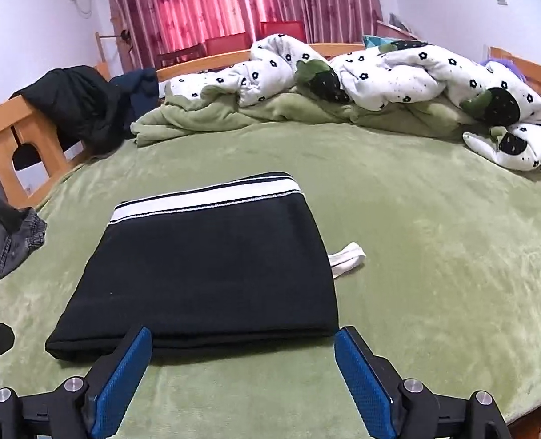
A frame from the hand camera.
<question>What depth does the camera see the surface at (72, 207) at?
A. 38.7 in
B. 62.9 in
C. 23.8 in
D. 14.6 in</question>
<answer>C</answer>
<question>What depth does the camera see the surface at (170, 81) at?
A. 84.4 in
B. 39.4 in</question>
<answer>B</answer>
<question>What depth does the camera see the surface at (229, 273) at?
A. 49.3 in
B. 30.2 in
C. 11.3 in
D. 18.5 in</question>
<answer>C</answer>
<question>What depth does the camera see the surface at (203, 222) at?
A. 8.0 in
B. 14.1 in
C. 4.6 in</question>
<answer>B</answer>
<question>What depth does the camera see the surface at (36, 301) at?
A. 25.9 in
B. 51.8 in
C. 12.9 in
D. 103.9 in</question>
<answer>C</answer>
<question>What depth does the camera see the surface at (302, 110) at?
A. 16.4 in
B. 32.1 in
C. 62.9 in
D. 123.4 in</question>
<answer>B</answer>
